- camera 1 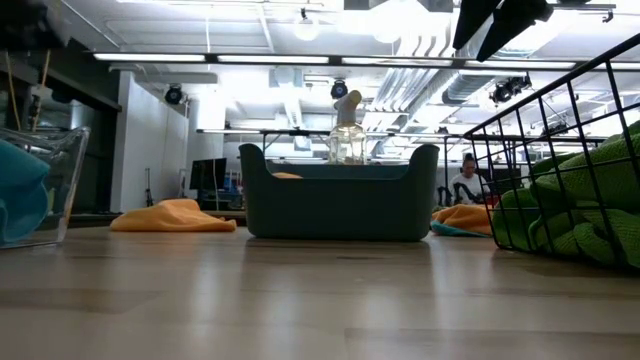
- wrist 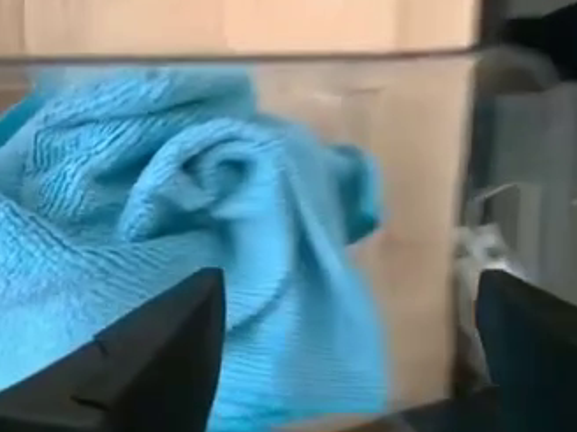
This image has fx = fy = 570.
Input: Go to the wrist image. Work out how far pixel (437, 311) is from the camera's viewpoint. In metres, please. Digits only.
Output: 0.332
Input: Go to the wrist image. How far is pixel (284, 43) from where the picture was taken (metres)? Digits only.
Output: 0.254
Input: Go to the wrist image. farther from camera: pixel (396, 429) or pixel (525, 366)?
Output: pixel (396, 429)
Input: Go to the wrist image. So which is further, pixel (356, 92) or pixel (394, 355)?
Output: pixel (394, 355)
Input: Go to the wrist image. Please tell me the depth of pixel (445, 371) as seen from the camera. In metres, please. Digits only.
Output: 0.347
